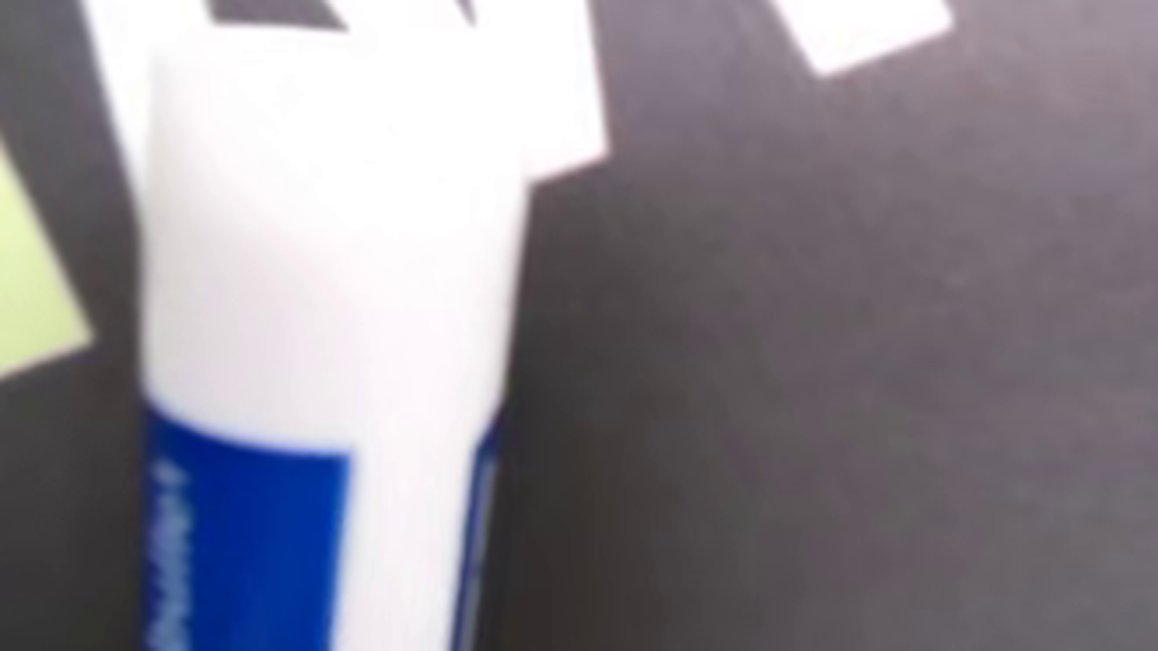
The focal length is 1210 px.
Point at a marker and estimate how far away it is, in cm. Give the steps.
Location: (341, 197)
Edges: (149, 559), (478, 561)
Apparent size = √((478 - 149)² + (561 - 559)²) = 329 px
Physical size ≈ 1.6 cm
Depth = focal length × physical size / apparent size = 1210 × 1.6 / 329 = 5.9 cm
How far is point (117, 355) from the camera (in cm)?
7.7
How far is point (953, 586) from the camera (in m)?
0.079
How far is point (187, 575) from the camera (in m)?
0.060
